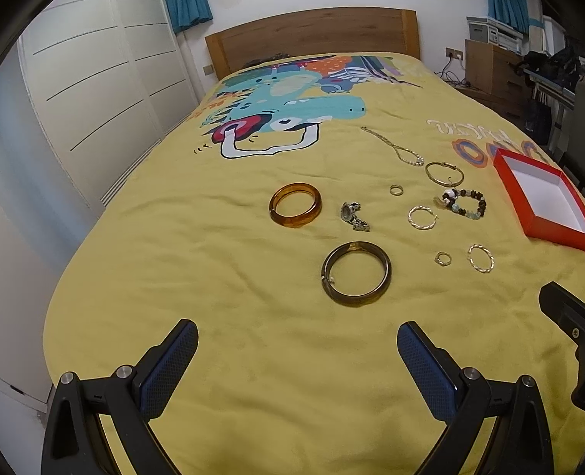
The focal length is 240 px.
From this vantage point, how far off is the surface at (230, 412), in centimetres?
17.2 cm
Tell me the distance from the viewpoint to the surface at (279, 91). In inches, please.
35.4 in
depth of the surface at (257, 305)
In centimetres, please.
24.9 cm
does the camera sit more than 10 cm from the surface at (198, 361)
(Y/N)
Y
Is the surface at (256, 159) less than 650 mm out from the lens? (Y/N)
Y
